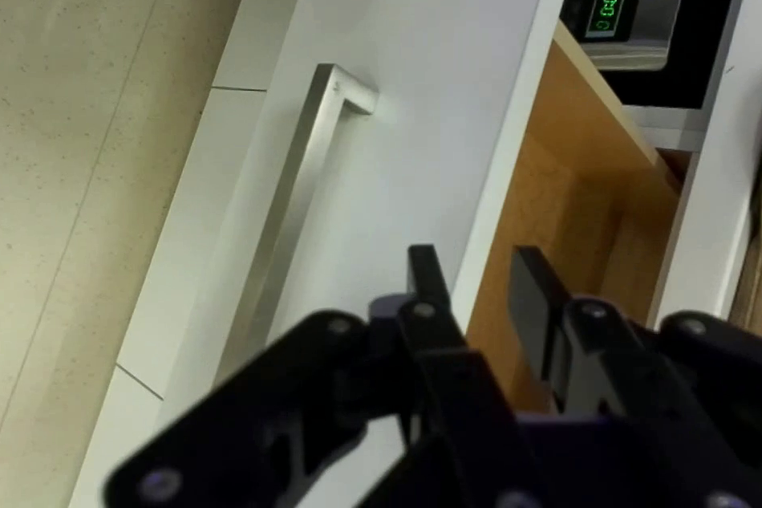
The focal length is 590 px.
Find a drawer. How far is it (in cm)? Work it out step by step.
Position in the image: (180, 264)
Opposite edges: (139, 379), (239, 91)
Apparent span = sqrt((239 - 139)**2 + (379 - 91)**2) = 305 px
Physical span ~ 47.3 cm
Distance from the camera = focal length * physical span / apparent span = 590 * 47.3 / 305 = 91.5 cm
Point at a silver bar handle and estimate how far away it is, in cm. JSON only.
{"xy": [336, 87], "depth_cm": 26.4}
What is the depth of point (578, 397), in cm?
11.6
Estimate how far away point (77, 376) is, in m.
0.960
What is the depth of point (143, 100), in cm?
96.1
